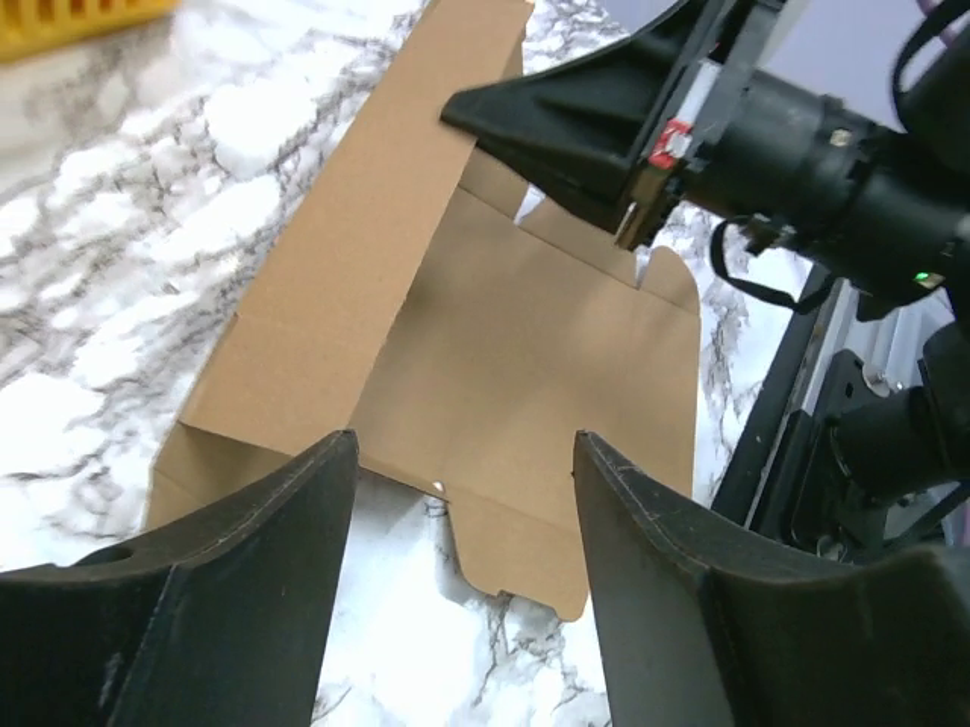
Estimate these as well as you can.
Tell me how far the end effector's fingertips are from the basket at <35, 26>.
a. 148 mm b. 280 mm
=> b
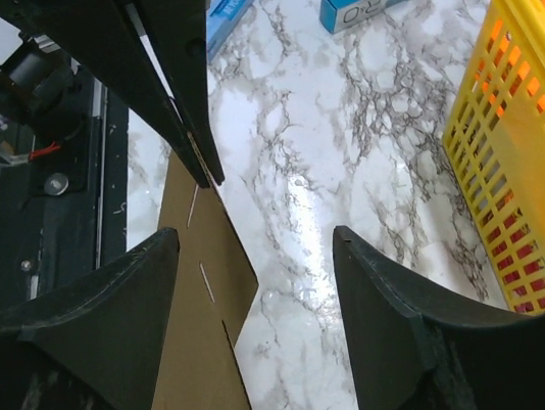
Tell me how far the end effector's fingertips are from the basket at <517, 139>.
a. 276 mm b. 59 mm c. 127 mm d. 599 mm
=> a
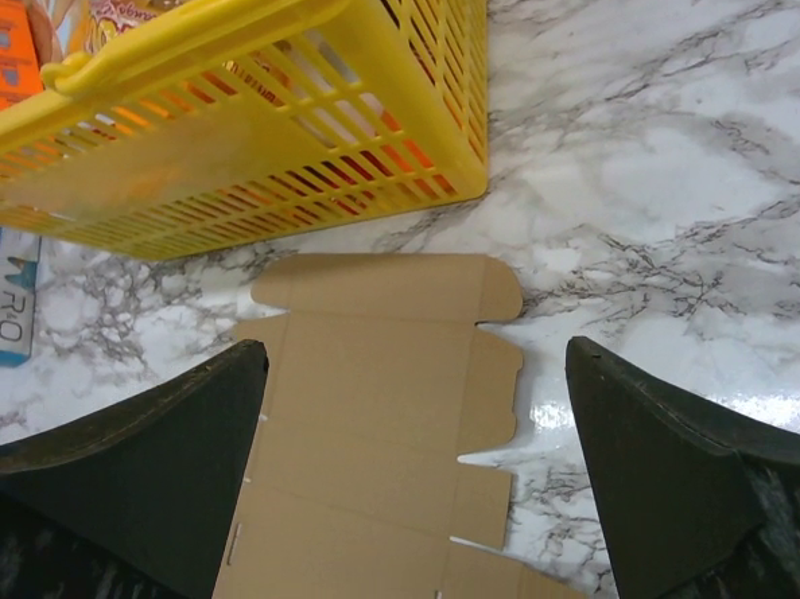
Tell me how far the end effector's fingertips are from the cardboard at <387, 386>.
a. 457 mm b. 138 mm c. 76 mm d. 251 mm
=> d
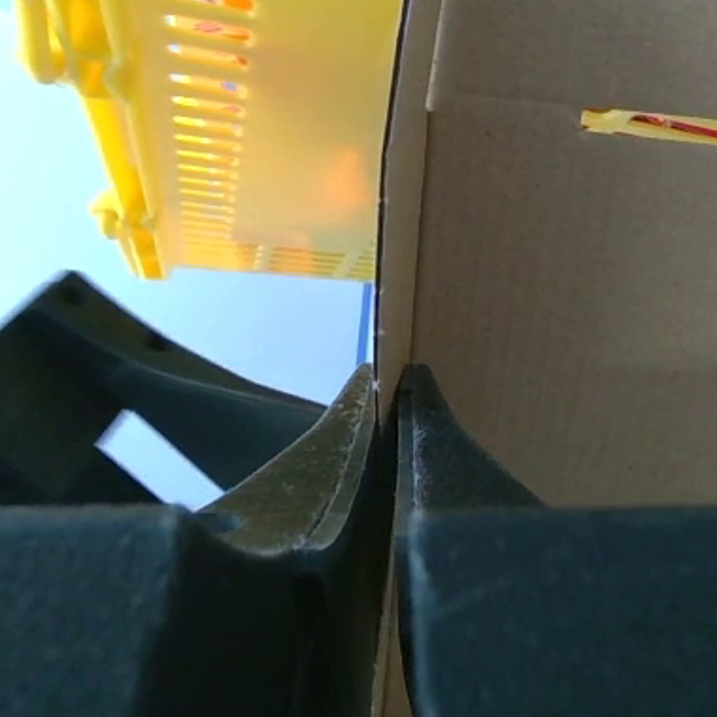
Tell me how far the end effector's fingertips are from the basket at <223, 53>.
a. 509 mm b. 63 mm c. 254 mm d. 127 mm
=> d
